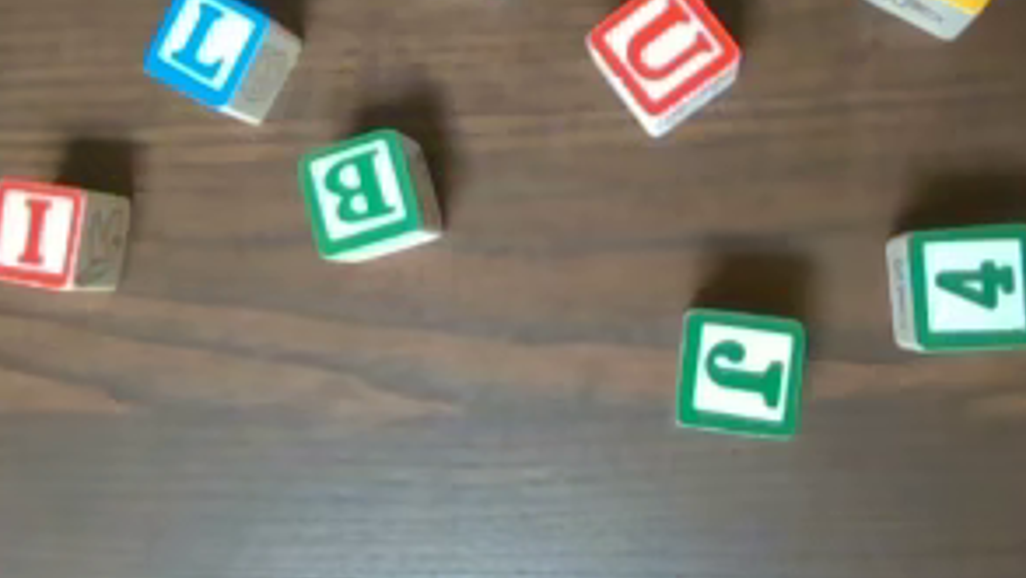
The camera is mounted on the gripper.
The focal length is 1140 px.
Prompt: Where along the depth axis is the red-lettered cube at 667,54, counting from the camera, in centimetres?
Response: 30.0

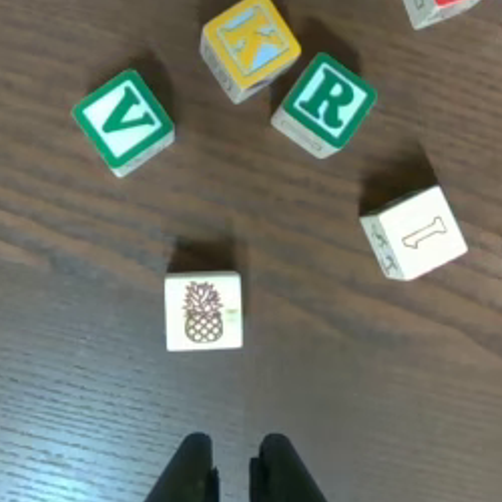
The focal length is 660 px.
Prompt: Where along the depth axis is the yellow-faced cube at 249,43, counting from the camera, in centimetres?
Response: 26.0

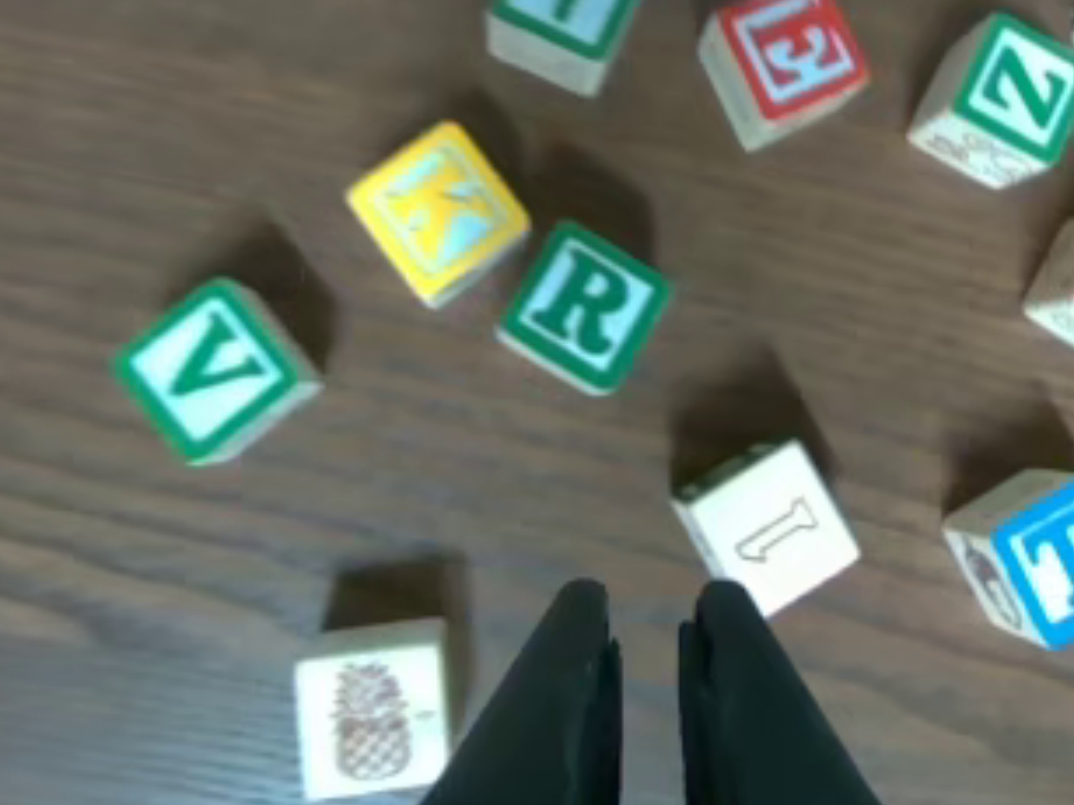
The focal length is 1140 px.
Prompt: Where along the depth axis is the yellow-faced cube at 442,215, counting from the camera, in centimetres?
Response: 25.5

